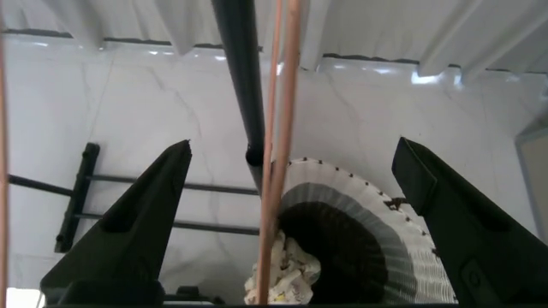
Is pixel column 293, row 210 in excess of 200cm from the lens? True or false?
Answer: False
